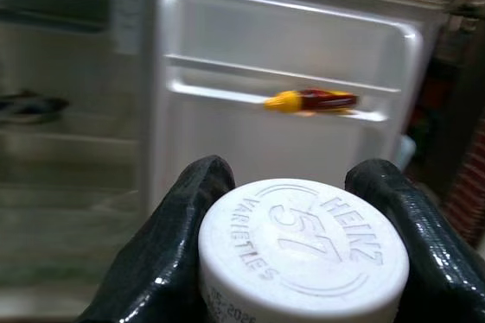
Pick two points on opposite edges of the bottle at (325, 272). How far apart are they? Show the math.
Physical size ≈ 3.6 cm
Edge pixels: (201, 272), (408, 272)
Size in the image = 408 − 201 = 207 px
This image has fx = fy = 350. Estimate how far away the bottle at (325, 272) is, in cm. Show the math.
Depth = focal length × physical size ÷ size in the image = 350 × 3.6 ÷ 207 = 6.1 cm
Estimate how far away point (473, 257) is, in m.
0.060
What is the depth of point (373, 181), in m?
0.083
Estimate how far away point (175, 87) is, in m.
0.507
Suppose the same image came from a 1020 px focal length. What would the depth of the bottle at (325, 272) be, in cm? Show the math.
Depth = focal length × physical size ÷ size in the image = 1020 × 3.6 ÷ 207 = 17.7 cm
